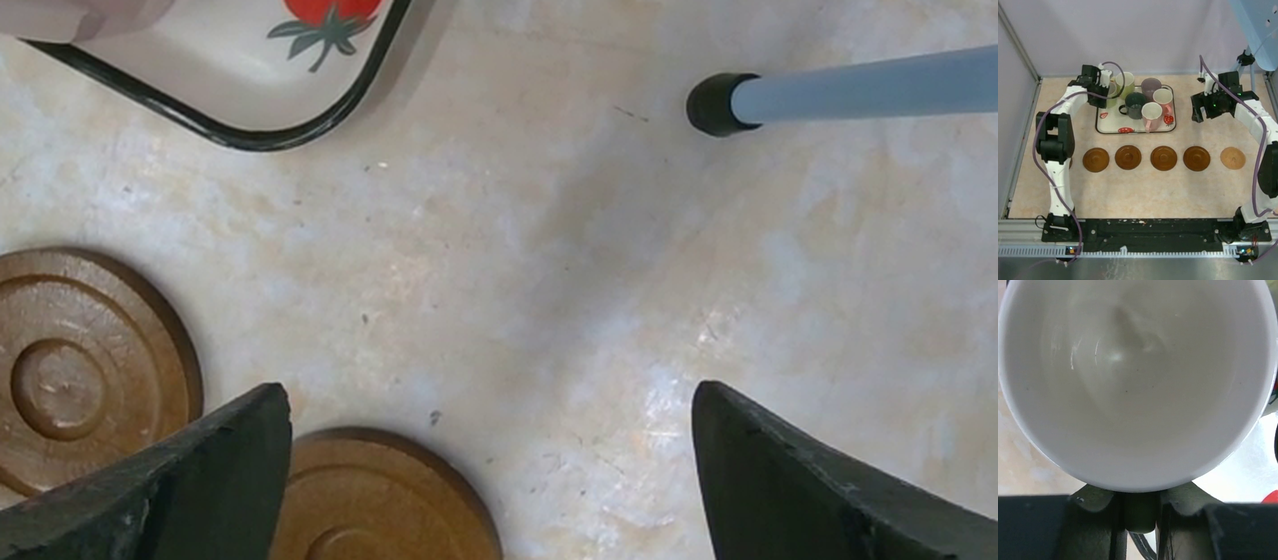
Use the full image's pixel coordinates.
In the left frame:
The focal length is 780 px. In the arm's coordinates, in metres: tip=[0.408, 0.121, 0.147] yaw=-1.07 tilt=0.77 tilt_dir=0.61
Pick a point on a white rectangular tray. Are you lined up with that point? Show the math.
White rectangular tray: pixel (251, 56)
Going straight down, the gripper lands at: (534, 310)
Gap right in the picture ≈ -0.100 m
Gap up in the picture ≈ 0.089 m
Picture right, in the arm's axes = (cos(yaw), sin(yaw)) = (cos(-1.07), sin(-1.07)) = (0.480, -0.877)
Picture up, in the arm's axes = (-sin(yaw), cos(yaw)) = (0.877, 0.480)
Move = gap right * picture right + gap up * picture up = -0.100 * (0.480, -0.877) + 0.089 * (0.877, 0.480) = (0.030, 0.130) m
Goal = tip + move = (0.408, 0.121) + (0.030, 0.130) = (0.438, 0.251) m
Distance to move = sqrt(0.030^2 + 0.130^2) = 0.133 m
Lined up (within 0.02 m)? 0.133 >= 0.02, so no
